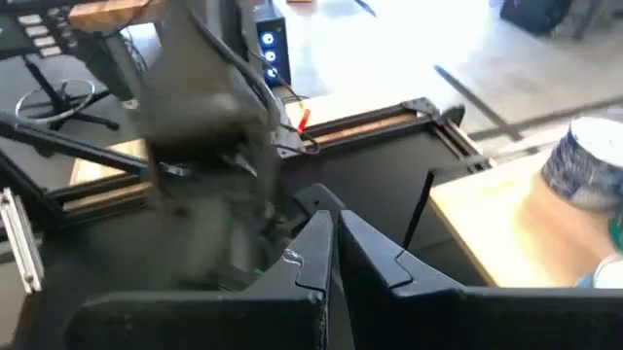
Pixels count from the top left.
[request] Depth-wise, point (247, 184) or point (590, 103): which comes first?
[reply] Point (247, 184)
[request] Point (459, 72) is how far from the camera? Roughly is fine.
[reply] Around 8 feet
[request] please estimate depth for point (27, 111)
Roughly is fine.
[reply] Around 6 feet
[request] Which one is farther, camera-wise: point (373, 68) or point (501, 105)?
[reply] Point (373, 68)
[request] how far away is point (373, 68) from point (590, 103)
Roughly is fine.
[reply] Around 5 feet
